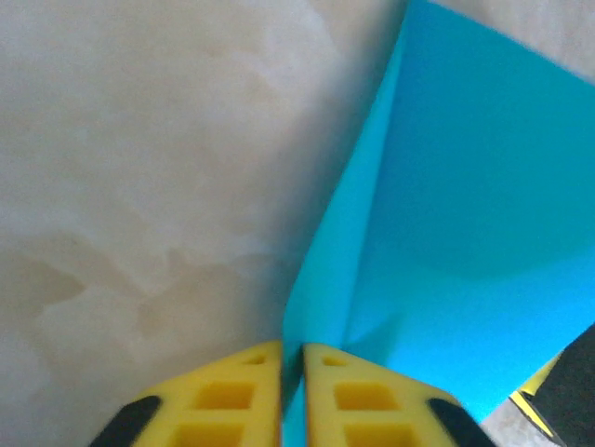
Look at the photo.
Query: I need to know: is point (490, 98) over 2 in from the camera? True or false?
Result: True.
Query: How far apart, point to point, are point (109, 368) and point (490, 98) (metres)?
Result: Around 0.118 m, point to point.
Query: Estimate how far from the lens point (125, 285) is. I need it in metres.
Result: It's roughly 0.073 m from the lens.
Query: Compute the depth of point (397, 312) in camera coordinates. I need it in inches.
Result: 4.6 in or so.
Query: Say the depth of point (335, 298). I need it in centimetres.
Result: It's about 10.6 cm away.
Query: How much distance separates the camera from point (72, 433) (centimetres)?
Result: I'd say 7.4 cm.
